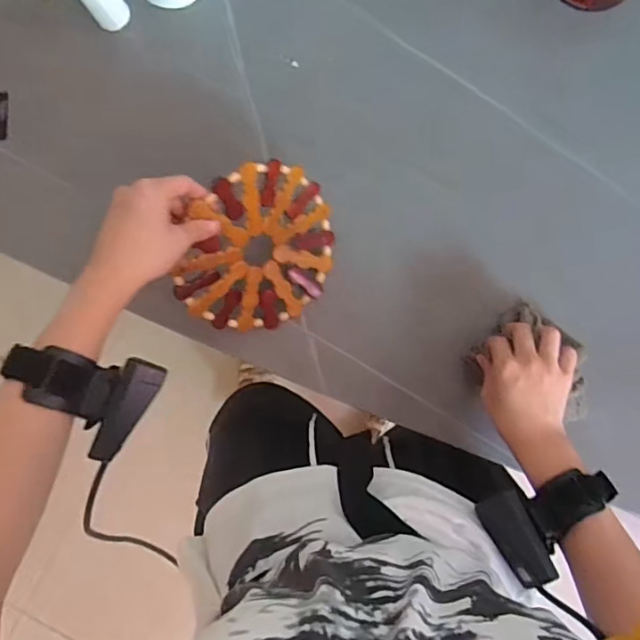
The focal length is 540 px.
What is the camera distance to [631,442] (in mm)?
760

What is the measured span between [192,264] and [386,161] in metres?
0.219

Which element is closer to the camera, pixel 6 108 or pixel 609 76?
pixel 6 108

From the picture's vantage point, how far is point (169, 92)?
22.46 inches

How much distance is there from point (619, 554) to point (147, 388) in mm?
360

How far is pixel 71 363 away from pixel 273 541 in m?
0.195

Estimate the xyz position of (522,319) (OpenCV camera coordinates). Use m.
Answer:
(0.196, -0.003, 0.511)

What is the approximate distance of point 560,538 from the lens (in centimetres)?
40.9

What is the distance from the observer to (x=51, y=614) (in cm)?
115.7

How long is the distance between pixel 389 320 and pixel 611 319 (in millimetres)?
375

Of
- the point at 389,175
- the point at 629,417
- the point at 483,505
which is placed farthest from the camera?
the point at 629,417

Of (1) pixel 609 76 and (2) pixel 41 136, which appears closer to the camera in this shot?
(2) pixel 41 136

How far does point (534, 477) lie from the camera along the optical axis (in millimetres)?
433

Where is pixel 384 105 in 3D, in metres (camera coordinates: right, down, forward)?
(0.067, -0.219, 0.529)

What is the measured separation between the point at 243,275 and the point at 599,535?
352 millimetres

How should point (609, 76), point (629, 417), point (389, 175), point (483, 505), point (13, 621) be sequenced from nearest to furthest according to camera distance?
point (483, 505) < point (389, 175) < point (609, 76) < point (629, 417) < point (13, 621)

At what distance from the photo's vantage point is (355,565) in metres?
0.299

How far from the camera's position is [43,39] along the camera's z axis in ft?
1.867

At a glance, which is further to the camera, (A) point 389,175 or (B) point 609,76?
(B) point 609,76

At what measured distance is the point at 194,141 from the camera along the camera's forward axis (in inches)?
22.32

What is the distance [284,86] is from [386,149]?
13.1 cm

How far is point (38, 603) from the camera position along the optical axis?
1.142 m

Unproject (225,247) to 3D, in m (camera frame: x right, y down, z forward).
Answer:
(-0.081, -0.065, 0.468)
